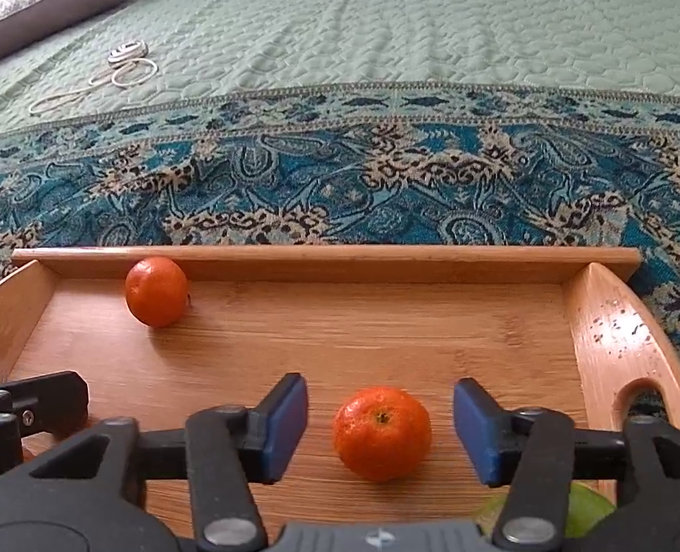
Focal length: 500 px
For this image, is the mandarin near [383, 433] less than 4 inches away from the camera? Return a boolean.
false
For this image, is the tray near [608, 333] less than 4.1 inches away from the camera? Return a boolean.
false
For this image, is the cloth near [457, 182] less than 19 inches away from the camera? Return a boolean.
true
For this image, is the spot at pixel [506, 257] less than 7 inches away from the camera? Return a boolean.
false
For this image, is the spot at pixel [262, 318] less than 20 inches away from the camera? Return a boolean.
true
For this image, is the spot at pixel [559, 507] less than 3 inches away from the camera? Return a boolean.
true
